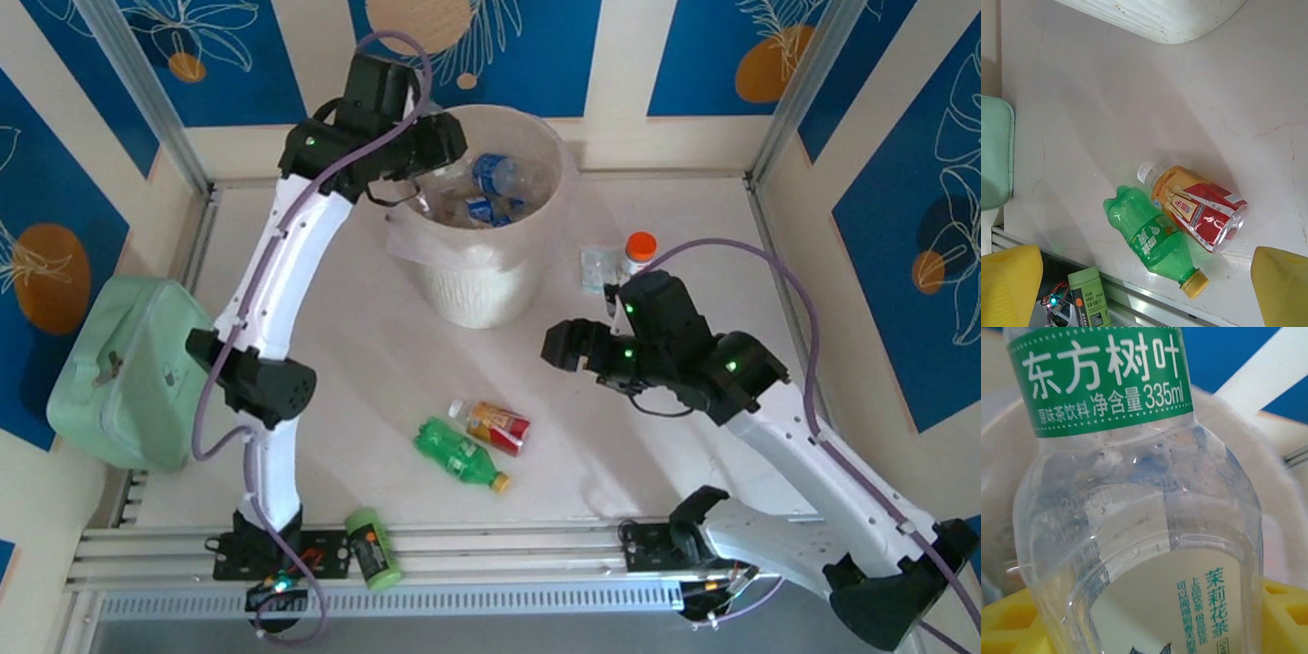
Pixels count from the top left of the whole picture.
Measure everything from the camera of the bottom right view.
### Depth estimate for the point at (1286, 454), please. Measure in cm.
75.2cm

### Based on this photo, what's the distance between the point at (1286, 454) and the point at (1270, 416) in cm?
23.8cm

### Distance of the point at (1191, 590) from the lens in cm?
6.3cm

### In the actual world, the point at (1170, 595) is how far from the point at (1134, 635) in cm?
1.2cm

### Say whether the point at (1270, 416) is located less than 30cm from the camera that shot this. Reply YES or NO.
NO

